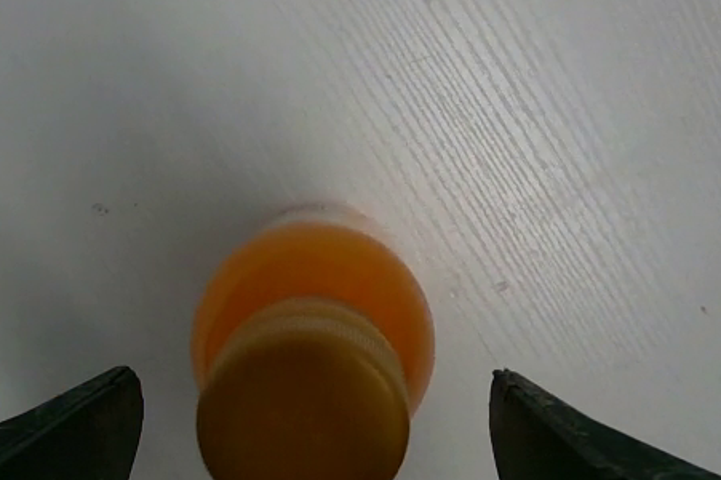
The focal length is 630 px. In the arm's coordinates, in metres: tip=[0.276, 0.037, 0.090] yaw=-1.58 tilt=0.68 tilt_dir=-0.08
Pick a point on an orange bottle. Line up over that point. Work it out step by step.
Orange bottle: pixel (312, 344)
Spot straight below the gripper: (312, 382)
Offset right in the picture ≈ 0.000 m
Offset up in the picture ≈ 0.019 m
Picture right, in the arm's axes = (cos(yaw), sin(yaw)) = (cos(-1.58), sin(-1.58)) = (-0.009, -1.000)
Picture up, in the arm's axes = (-sin(yaw), cos(yaw)) = (1.000, -0.009)
Move = offset right * picture right + offset up * picture up = 0.000 * (-0.009, -1.000) + 0.019 * (1.000, -0.009) = (0.019, 0.000) m
New position = tip + move = (0.276, 0.037) + (0.019, 0.000) = (0.295, 0.037) m
Distance to move = sqrt(0.019^2 + 0.000^2) = 0.019 m
Lined up before the move (within 0.02 m)? 0.019 < 0.02, so yes
